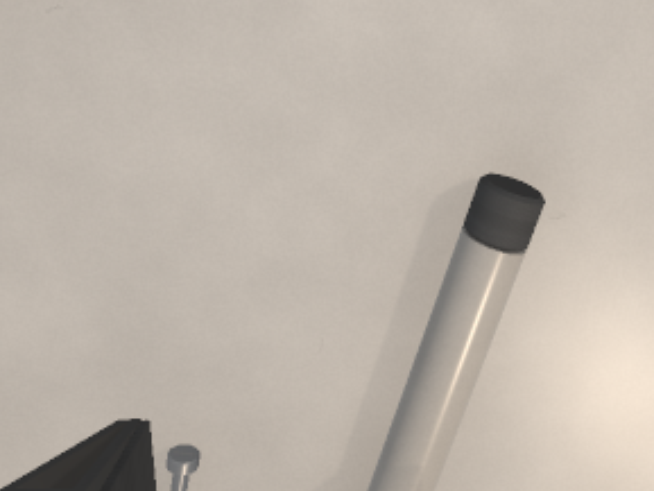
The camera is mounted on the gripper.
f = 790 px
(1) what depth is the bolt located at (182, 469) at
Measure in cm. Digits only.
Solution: 20.3
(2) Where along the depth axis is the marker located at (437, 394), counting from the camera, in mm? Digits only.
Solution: 181
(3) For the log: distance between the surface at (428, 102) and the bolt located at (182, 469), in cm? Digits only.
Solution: 10.5
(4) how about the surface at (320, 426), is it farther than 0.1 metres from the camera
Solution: Yes.
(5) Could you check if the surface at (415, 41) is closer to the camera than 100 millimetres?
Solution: No.
